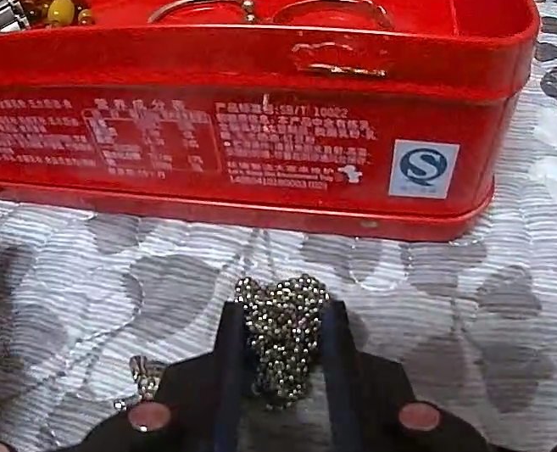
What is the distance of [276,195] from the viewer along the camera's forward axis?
135 millimetres

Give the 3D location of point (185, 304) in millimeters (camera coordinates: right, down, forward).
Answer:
(-25, 21, 137)

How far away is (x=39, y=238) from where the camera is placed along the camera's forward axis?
0.504 feet

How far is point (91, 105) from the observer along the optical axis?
4.60 inches

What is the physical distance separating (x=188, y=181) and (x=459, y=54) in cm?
7.6

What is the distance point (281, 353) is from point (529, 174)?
0.316ft

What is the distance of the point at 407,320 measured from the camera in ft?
0.42

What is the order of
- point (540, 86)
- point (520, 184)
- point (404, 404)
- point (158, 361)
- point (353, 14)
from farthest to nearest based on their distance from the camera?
point (353, 14)
point (540, 86)
point (520, 184)
point (158, 361)
point (404, 404)

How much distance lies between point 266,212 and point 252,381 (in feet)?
0.15

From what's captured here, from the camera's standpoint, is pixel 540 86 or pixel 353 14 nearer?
pixel 540 86

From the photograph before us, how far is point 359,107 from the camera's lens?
106 millimetres

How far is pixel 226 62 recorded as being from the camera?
0.10 metres

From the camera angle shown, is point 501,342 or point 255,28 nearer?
point 255,28

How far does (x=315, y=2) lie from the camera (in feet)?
0.68

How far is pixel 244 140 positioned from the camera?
0.12m

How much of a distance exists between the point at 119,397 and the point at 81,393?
0.01 m

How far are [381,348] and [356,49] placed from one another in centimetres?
7.2

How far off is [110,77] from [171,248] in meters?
0.06

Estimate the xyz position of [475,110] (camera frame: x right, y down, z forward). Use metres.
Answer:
(0.041, -0.024, 0.101)

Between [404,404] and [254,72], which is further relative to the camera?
[254,72]

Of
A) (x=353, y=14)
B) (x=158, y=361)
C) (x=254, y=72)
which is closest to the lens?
(x=254, y=72)

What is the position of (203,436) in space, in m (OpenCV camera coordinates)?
(-0.012, 0.033, 0.077)

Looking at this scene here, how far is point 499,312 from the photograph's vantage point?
12.7 cm
